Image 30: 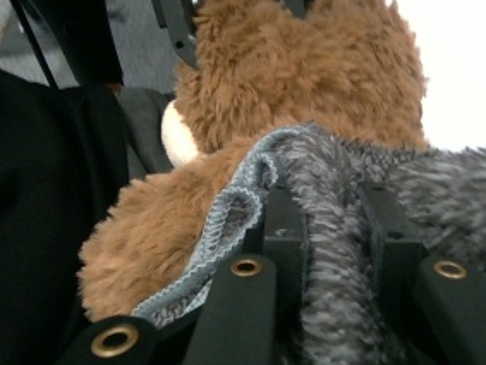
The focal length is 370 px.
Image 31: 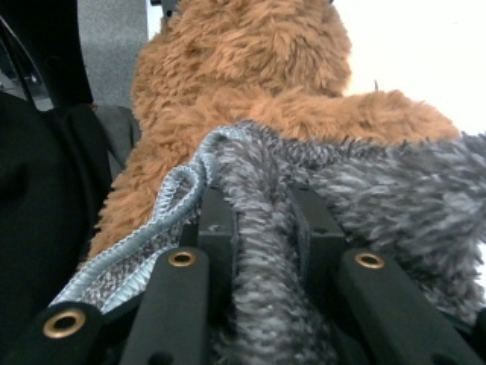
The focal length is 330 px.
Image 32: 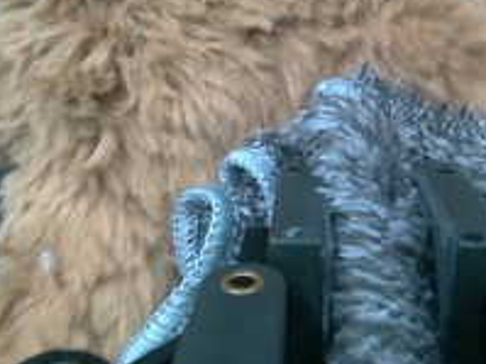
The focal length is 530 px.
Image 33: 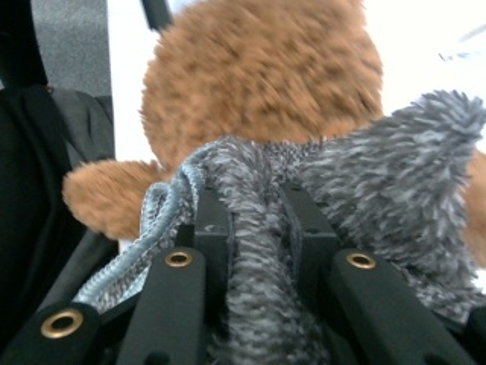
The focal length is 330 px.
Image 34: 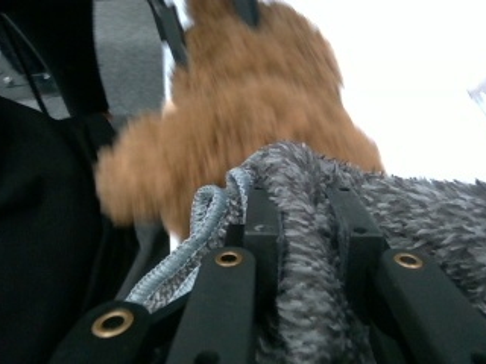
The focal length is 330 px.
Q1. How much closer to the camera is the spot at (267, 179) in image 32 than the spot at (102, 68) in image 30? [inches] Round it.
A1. 16

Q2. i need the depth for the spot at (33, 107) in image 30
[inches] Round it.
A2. 13

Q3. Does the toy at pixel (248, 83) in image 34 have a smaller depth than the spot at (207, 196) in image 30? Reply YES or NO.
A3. NO

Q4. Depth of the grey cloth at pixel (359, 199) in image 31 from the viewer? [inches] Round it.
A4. 4

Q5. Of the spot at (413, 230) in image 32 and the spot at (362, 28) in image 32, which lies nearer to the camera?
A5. spot at (413, 230) in image 32

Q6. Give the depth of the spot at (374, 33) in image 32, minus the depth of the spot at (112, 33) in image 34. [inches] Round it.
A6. -50

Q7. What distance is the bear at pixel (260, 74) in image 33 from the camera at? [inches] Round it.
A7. 6

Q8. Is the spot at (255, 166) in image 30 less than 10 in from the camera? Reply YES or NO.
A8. YES

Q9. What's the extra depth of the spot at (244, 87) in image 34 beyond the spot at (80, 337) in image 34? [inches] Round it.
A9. 5

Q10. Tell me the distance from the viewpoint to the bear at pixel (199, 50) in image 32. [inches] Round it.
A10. 6

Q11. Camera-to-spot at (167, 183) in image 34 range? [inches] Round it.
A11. 6

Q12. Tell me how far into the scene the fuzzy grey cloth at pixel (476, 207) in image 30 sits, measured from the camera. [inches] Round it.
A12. 4

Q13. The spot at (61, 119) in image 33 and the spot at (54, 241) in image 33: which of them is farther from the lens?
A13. spot at (61, 119) in image 33

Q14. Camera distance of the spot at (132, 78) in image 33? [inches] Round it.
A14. 11

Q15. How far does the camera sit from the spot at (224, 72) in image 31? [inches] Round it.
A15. 6

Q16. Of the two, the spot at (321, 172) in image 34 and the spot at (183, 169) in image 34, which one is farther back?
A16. spot at (183, 169) in image 34

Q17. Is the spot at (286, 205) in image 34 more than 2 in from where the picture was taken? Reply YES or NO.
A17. YES

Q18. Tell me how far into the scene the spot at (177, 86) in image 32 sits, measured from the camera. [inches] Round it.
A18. 6

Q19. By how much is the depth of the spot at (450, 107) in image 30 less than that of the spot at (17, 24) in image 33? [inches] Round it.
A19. 6

